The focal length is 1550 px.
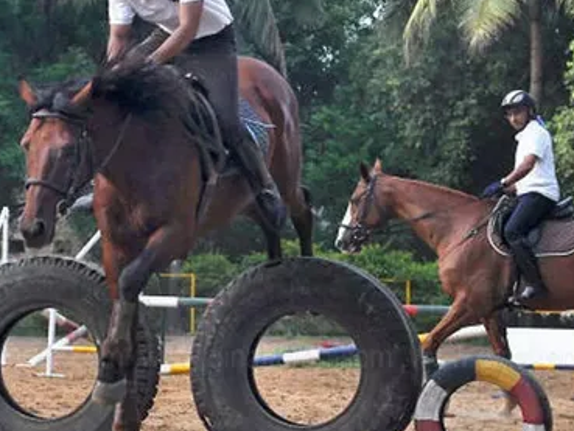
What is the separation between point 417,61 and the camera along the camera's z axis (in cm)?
3009

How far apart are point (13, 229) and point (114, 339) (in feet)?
66.4

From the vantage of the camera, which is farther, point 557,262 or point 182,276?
point 182,276

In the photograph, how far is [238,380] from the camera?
790 cm

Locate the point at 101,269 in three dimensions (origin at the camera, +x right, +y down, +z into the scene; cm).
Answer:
(-97, 28, 811)

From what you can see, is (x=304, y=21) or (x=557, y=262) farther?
(x=304, y=21)

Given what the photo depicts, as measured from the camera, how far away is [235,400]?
786 cm

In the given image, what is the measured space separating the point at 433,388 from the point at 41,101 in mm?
2457

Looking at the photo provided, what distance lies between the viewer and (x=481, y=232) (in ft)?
42.9

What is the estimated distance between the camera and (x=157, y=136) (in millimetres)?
7648

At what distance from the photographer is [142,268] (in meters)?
7.52

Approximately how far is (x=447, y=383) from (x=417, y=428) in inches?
11.0

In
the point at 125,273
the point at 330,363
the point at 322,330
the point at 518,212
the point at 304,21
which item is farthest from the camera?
the point at 304,21

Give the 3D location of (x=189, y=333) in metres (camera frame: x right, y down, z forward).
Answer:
(-1.74, 2.09, 27.52)

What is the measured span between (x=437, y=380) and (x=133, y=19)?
98.1 inches

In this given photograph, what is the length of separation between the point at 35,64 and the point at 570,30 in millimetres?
10982

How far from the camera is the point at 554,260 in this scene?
42.0ft

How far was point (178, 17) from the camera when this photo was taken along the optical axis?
26.6ft

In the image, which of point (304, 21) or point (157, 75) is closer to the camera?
point (157, 75)

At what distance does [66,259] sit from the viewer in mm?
8262

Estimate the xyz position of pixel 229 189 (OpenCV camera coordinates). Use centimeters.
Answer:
(-30, -14, 822)

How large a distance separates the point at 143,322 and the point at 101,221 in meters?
0.56

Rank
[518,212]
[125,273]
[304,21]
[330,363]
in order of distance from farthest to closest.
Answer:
[304,21] > [330,363] > [518,212] > [125,273]
